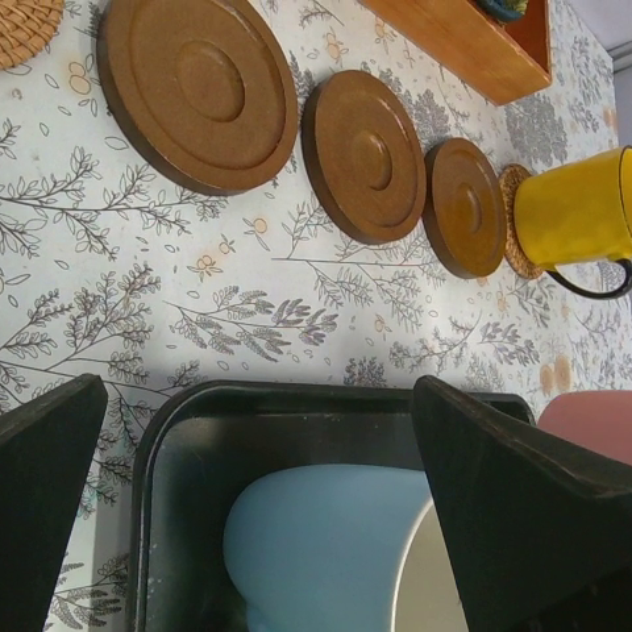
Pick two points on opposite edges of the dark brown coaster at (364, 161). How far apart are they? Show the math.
True size ≈ 10.5 cm
Edge pixels: (340, 72), (386, 241)
Size in pixels = sqrt((386 - 340)^2 + (241 - 72)^2) = 175 px
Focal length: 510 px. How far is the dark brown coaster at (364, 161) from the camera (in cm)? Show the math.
Depth = focal length * true size / size in pixels = 510 * 10.5 / 175 = 30.6 cm
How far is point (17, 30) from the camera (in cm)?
19.1
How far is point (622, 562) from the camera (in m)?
0.06
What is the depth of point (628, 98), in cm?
75.1
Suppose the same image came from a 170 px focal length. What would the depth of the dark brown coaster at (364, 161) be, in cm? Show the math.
Depth = focal length * true size / size in pixels = 170 * 10.5 / 175 = 10.2 cm
